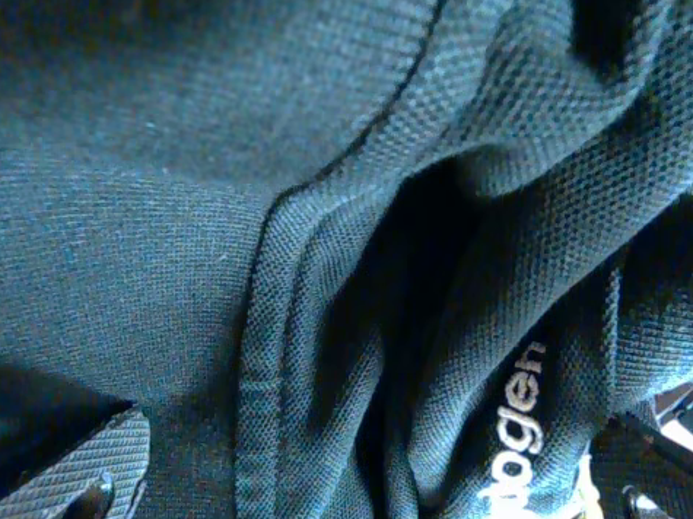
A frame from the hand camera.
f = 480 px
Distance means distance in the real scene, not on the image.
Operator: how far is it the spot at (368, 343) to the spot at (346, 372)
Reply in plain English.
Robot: approx 7 millimeters
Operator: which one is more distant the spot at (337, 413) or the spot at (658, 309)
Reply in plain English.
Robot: The spot at (337, 413) is the farther one.
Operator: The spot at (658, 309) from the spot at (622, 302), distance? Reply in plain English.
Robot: Somewhere around 5 millimeters.
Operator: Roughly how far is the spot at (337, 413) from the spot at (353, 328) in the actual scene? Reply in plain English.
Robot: 17 millimeters
